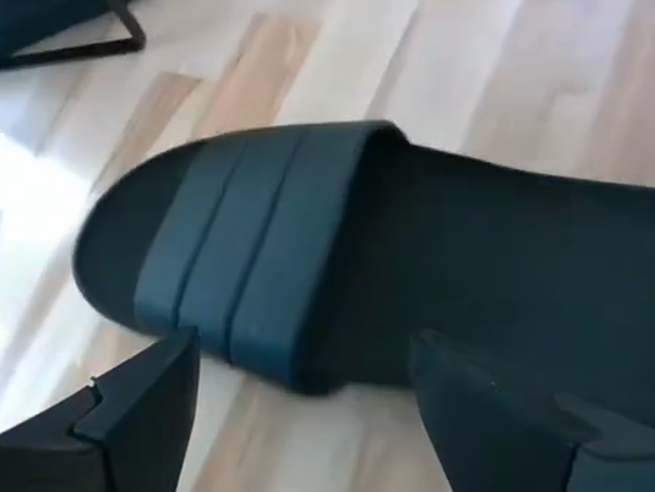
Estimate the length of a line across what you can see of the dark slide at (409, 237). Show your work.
Physical span ≈ 9.2 cm
Edges: (393, 384), (420, 148)
Apparent span = sqrt((420 - 393)^2 + (384 - 148)^2) = 238 px
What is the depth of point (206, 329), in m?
0.17
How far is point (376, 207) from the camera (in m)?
0.18
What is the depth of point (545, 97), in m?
0.21
